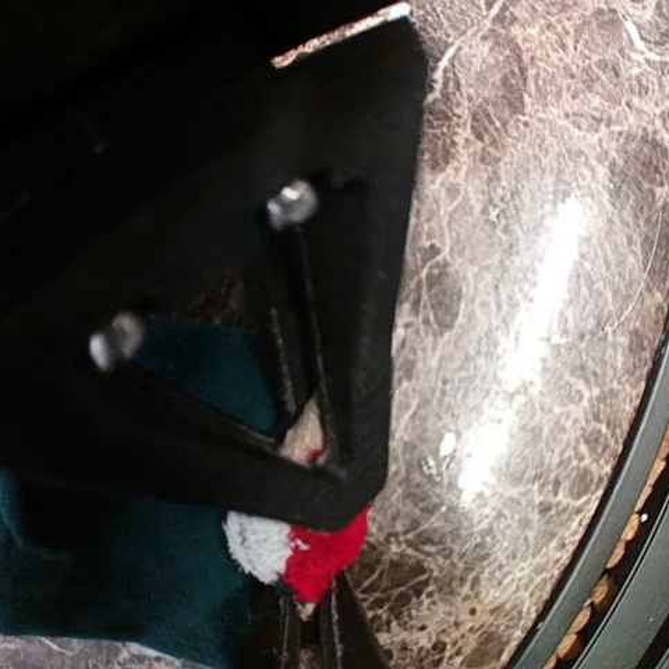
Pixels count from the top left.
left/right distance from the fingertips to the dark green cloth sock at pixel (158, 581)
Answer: 1.4in to the left.
